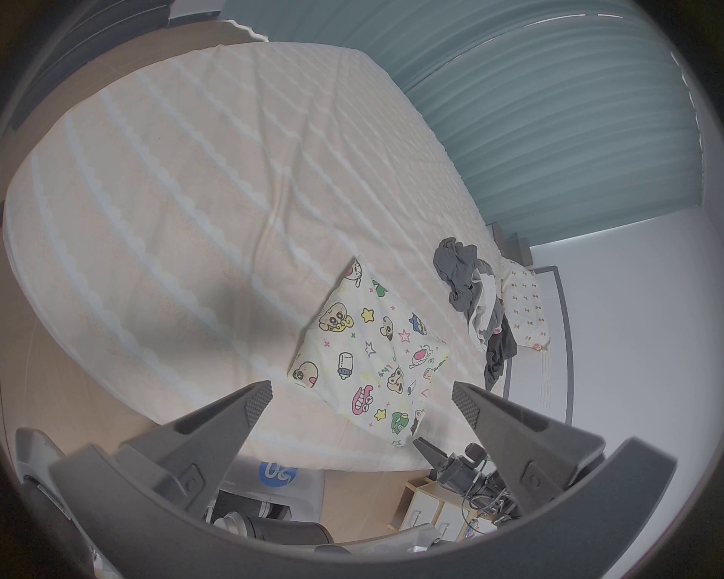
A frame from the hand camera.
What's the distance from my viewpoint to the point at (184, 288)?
17.0 cm
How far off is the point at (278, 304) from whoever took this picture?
24.3 cm
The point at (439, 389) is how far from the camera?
47.2 cm
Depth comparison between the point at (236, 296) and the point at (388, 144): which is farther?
the point at (388, 144)
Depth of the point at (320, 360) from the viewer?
23.5 cm
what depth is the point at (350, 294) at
29.3 cm
